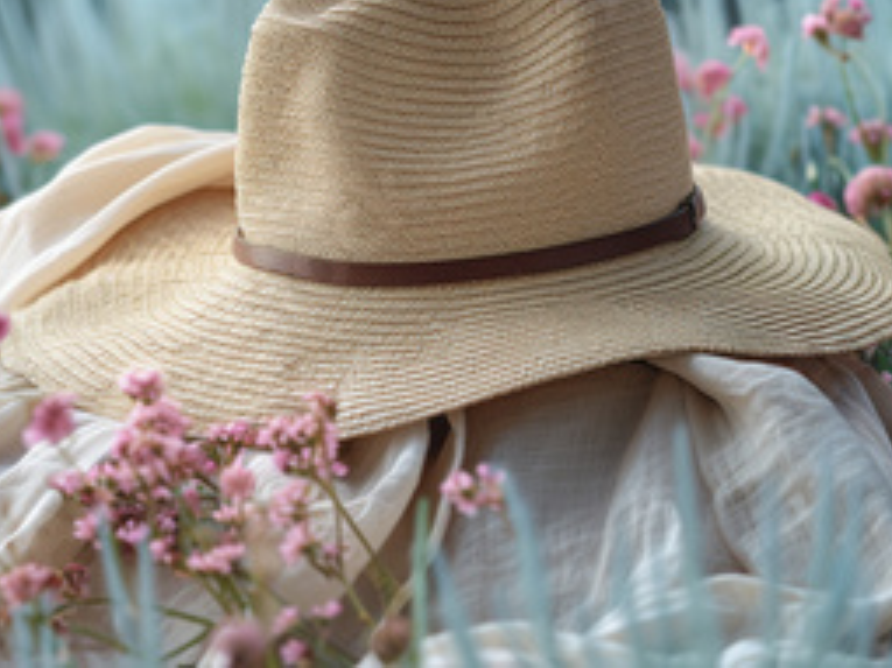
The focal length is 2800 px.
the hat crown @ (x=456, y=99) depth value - 113.7cm
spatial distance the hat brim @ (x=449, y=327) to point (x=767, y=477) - 15.0cm
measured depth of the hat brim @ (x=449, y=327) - 111.2cm
